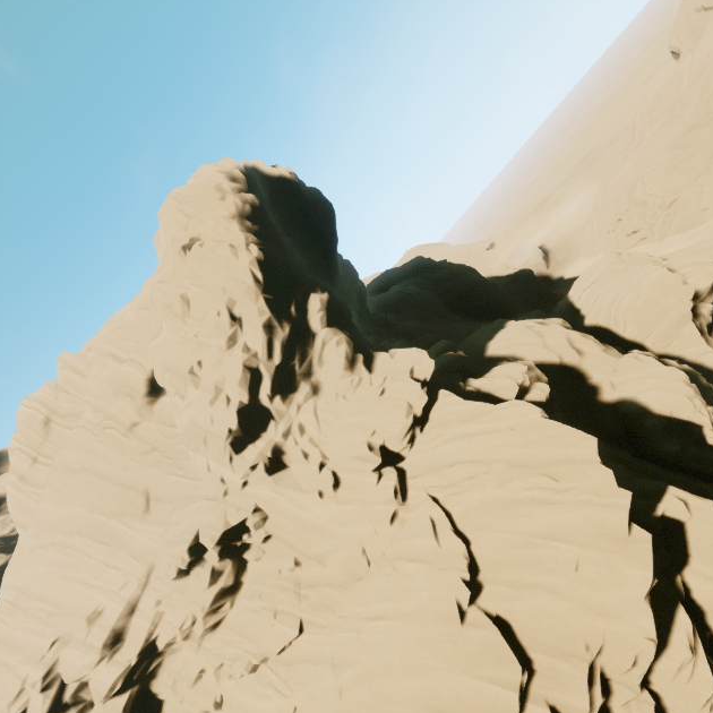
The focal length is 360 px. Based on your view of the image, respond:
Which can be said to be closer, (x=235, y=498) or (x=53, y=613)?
(x=235, y=498)

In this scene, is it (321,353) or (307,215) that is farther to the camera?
(307,215)

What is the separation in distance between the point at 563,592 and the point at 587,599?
73 centimetres

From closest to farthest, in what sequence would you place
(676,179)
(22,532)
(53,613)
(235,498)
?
(235,498), (53,613), (22,532), (676,179)

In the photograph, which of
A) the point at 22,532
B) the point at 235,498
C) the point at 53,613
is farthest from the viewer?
the point at 22,532

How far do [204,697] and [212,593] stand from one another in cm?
617

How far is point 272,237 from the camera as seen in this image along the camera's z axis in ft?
73.8

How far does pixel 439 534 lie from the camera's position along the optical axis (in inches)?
618

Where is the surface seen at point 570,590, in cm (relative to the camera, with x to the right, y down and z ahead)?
(732, 798, 1238)

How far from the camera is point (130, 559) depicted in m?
21.9

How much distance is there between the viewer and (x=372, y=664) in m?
14.8

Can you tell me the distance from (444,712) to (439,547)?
5.05 m

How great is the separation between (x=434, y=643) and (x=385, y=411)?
32.5ft

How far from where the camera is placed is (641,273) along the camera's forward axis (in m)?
30.5

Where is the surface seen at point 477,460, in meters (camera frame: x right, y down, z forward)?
(5.45, 4.68, 16.41)

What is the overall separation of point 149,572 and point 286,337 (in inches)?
646

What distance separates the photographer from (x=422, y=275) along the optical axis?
5084 centimetres

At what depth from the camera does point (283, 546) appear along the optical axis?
20.0 metres

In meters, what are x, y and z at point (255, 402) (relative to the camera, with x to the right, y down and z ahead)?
(-5.71, 2.57, 20.37)

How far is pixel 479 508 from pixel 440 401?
579 centimetres

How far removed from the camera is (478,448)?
16.7 m

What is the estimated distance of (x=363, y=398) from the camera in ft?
67.2

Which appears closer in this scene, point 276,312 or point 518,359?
point 276,312
